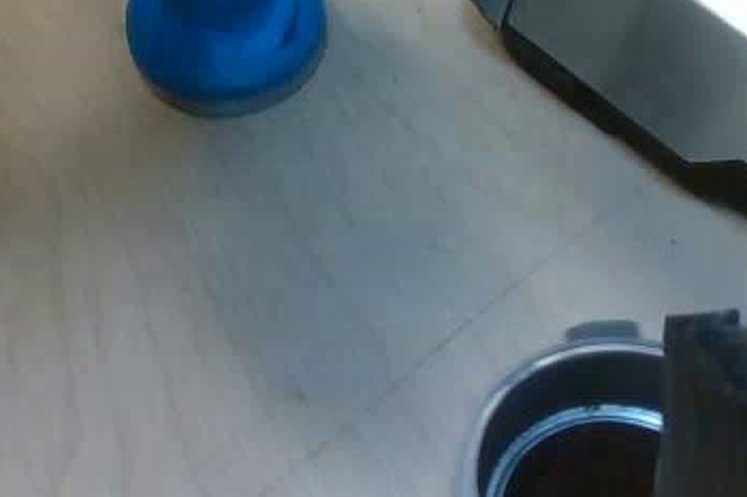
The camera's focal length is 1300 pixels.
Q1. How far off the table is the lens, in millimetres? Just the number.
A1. 254

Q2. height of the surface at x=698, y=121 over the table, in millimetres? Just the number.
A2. 28

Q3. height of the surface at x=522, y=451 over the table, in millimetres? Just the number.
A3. 23

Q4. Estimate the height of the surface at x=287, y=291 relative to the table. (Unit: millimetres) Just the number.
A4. 0

